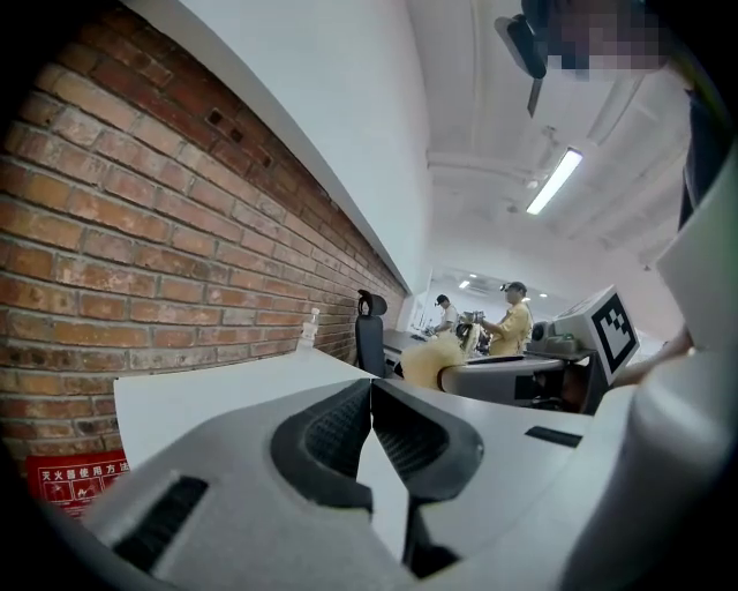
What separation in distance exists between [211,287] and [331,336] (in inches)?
29.22

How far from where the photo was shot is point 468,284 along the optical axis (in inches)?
152.97

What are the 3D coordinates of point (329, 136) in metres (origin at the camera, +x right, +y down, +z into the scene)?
(-0.114, -0.462, 0.406)

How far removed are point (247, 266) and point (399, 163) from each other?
106.0 cm

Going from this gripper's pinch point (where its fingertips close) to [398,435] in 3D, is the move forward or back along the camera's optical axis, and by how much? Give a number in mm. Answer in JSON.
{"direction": "back", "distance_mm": 31}

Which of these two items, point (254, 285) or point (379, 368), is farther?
point (379, 368)

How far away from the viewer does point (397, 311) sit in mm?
2861

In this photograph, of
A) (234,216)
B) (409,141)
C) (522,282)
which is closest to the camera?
(234,216)

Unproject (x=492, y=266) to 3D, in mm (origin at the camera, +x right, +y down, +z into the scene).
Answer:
(2298, -509, 2801)

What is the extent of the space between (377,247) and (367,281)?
0.993ft

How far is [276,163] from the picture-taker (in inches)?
16.72

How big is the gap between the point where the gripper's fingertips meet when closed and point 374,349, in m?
0.97

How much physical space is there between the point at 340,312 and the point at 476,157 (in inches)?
79.09

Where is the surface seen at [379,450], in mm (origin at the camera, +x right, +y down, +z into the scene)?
(28, 363, 323)

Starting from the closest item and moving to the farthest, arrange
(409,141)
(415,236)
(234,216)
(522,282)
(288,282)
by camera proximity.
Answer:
1. (234,216)
2. (288,282)
3. (409,141)
4. (415,236)
5. (522,282)

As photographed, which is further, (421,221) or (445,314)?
(445,314)

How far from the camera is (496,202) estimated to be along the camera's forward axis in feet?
7.27

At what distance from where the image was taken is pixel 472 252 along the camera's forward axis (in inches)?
115.68

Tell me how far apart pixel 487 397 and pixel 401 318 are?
3.18m

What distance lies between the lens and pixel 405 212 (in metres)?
1.33

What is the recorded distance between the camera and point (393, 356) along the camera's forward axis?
1422 mm

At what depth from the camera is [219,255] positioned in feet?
1.21

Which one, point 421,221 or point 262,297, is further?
point 421,221

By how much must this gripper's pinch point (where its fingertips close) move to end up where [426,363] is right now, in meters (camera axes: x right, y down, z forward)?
(0.044, 0.009, 0.037)

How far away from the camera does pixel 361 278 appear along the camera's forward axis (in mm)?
1236

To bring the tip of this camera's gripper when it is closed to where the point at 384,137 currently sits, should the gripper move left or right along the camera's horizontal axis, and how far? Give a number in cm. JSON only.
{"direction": "right", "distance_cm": 7.3}

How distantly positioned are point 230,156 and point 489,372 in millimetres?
623
